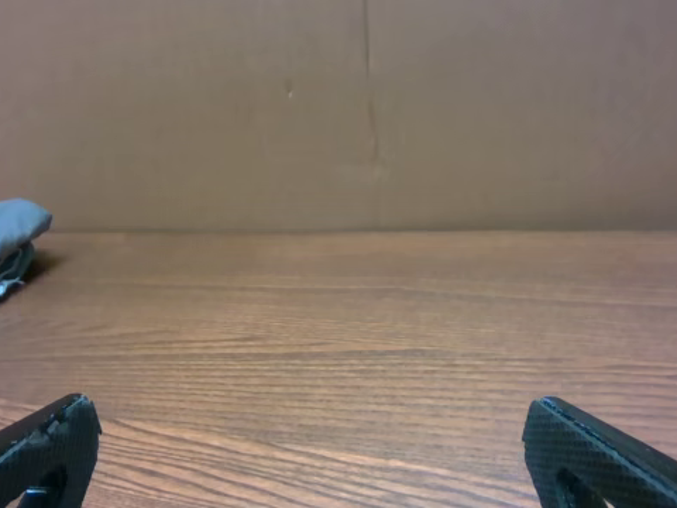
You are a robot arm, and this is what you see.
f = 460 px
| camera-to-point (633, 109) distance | 20 in. |
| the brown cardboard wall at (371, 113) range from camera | 22 in. |
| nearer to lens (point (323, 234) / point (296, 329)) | Point (296, 329). |
